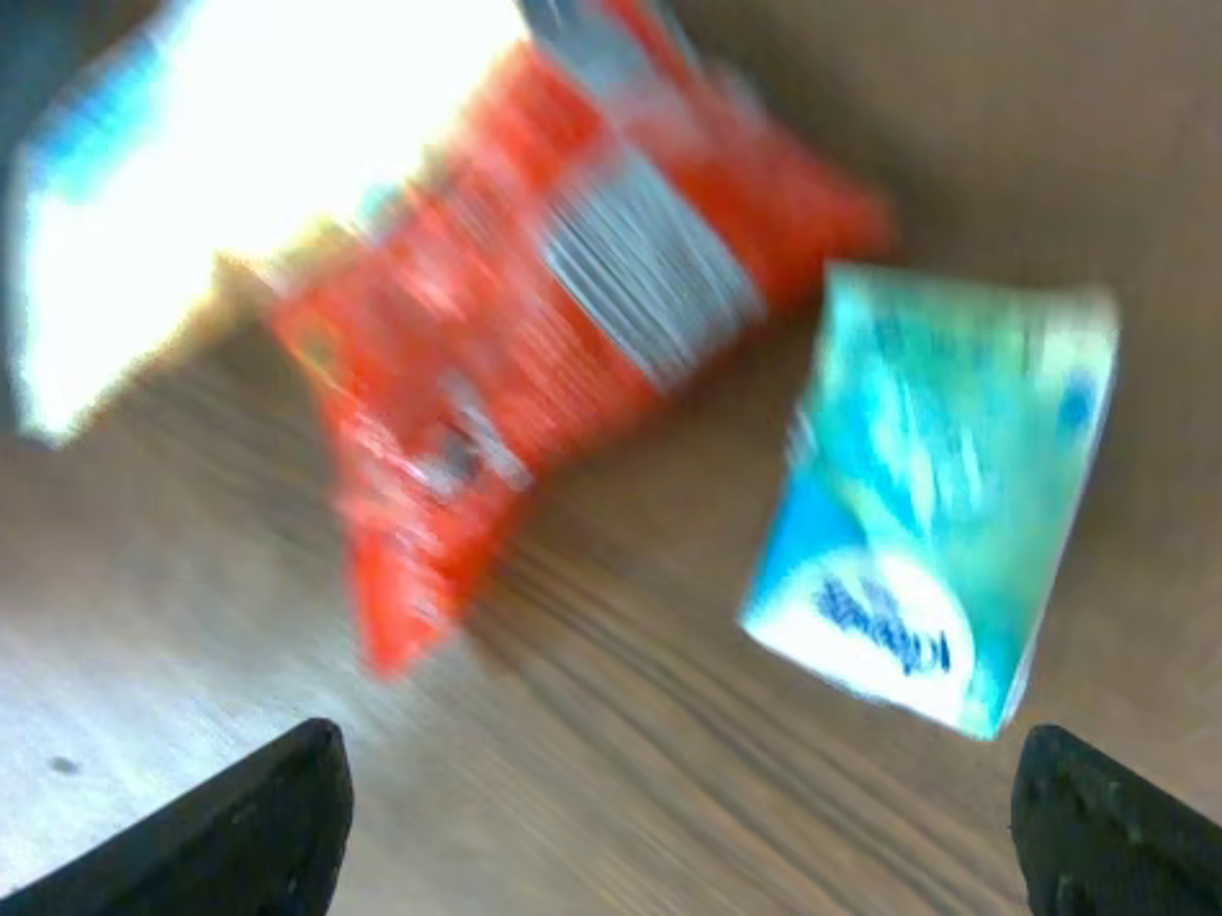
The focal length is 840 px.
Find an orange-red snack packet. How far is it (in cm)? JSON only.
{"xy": [629, 222], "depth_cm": 17.5}
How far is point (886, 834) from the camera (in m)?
0.168
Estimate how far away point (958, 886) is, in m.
0.161
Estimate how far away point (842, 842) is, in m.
0.171
